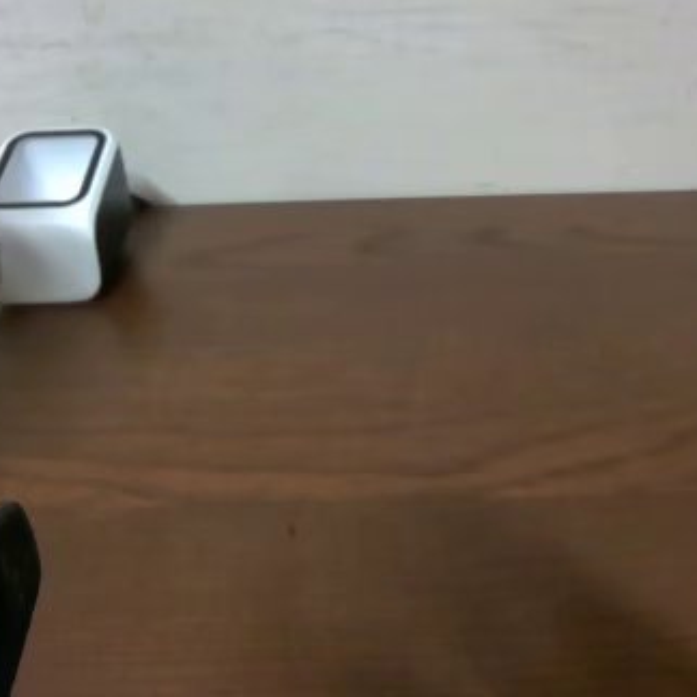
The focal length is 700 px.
(1) How much do the fingers need to go left or right to get in line with the small white barcode scanner at 48,216 in inches?
Solution: That's 8.3 inches left.
(2) If we only count the gripper's forward direction, how far is the small white barcode scanner at 48,216 from the fingertips in inches?
Solution: Estimated 13.9 inches.
